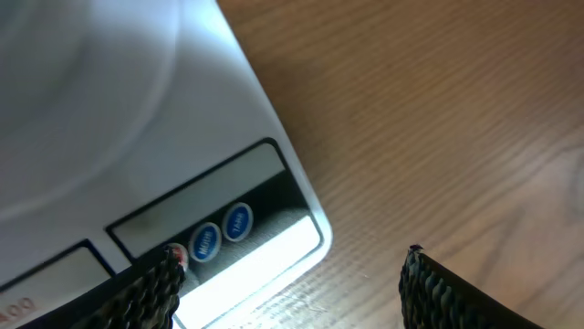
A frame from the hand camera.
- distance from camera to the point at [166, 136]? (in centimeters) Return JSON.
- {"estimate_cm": 10}
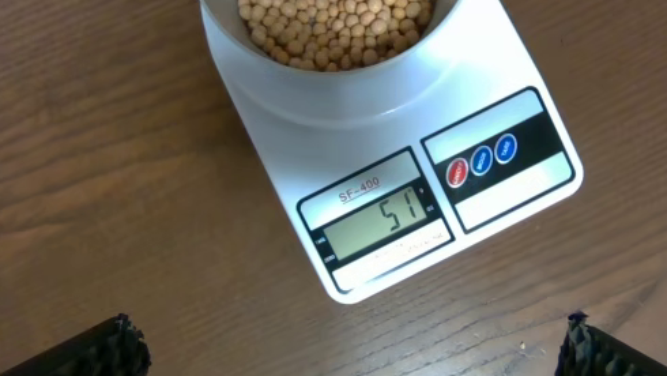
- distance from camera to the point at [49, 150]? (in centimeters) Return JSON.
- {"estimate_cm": 27}
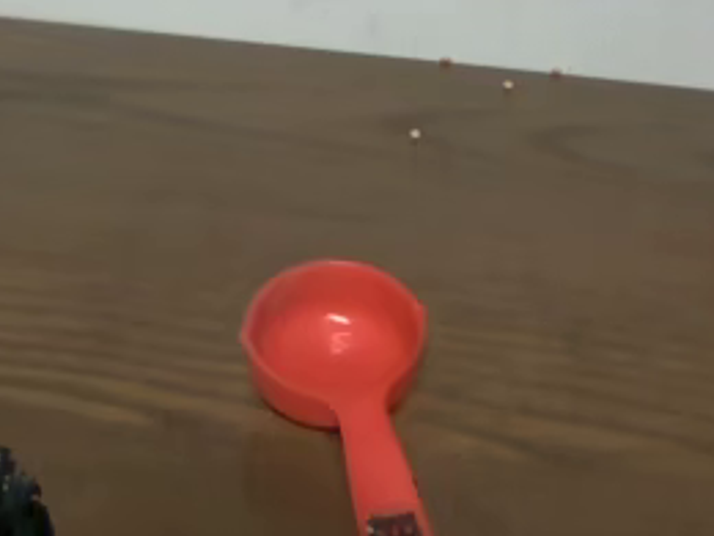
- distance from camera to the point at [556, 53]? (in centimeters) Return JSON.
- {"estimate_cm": 59}
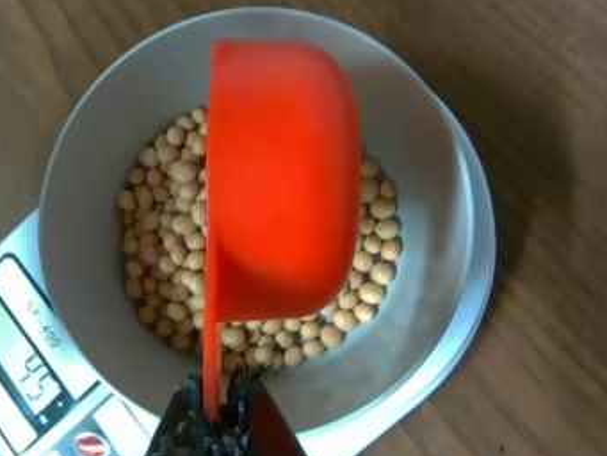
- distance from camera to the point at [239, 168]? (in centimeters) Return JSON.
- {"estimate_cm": 10}
